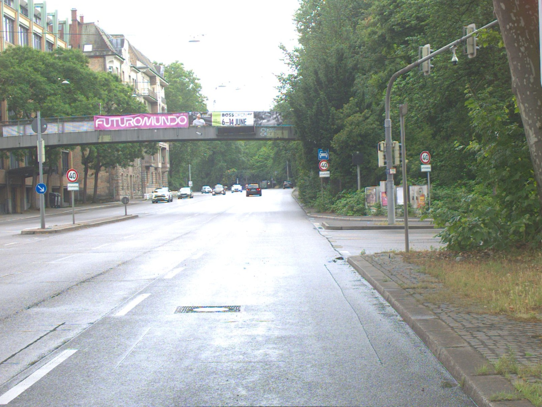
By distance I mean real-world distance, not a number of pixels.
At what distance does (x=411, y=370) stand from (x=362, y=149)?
53.1m

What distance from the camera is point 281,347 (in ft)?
36.6

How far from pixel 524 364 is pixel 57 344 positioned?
4.82 meters

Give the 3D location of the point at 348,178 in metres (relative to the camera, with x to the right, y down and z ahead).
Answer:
(4.12, -1.31, 62.09)

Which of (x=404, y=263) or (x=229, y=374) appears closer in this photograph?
(x=229, y=374)

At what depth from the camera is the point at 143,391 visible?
29.0 ft

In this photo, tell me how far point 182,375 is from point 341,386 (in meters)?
1.41

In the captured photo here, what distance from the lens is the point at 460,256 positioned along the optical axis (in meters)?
21.6

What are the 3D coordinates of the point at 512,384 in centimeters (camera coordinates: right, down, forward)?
(174, 130, 838)

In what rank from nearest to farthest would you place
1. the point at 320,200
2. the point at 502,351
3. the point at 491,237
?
the point at 502,351 < the point at 491,237 < the point at 320,200

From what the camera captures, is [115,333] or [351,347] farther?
[115,333]

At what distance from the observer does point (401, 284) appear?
16709 mm

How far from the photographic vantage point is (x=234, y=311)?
1452cm

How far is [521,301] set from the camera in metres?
13.4

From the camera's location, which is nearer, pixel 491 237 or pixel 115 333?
pixel 115 333

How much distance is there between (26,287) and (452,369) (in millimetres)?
10737

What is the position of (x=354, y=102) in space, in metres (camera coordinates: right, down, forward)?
(4.64, -5.54, 64.22)

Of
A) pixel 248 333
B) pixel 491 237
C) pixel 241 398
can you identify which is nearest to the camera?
pixel 241 398

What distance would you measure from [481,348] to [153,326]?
14.4 ft

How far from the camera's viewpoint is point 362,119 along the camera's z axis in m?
60.5

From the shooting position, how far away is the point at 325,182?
7098 centimetres

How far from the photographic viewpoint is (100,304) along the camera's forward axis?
52.6ft

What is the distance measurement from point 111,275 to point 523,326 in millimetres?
11177
